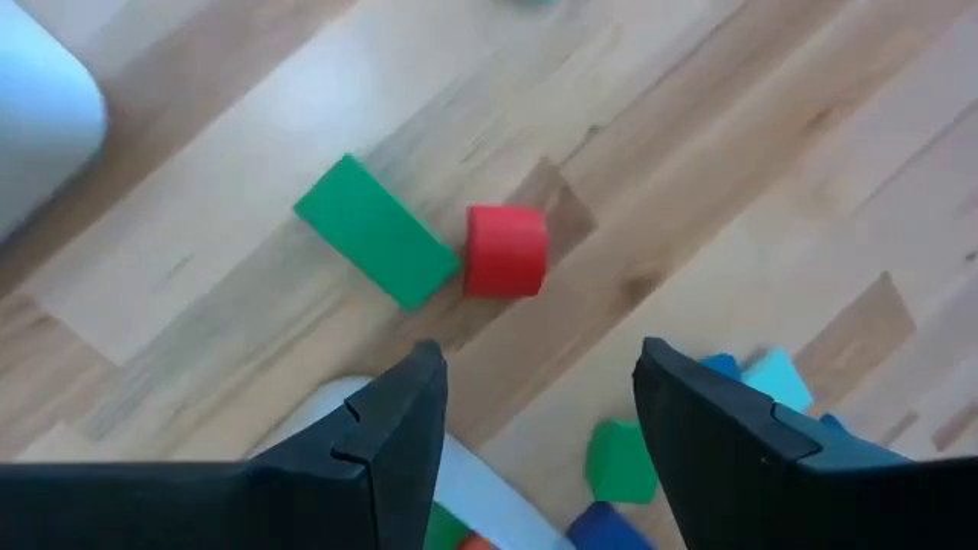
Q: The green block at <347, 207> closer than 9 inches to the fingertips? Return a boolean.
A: True
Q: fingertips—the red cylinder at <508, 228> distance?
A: 3.7 inches
